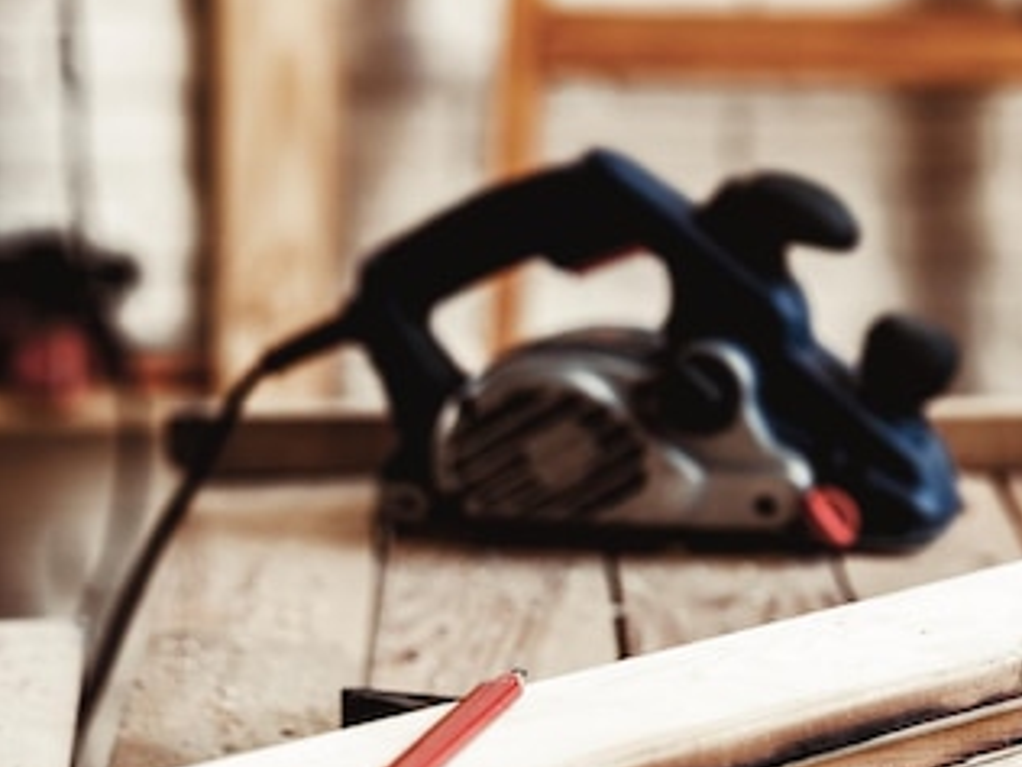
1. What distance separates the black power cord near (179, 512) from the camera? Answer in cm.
185.5 cm.
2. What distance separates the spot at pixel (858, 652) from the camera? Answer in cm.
141.9 cm.
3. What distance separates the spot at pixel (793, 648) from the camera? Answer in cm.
142.3 cm.
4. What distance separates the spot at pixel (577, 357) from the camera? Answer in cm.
180.0 cm.
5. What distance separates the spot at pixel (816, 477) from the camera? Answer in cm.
177.9 cm.
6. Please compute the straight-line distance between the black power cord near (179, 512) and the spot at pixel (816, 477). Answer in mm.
I'd say 299 mm.
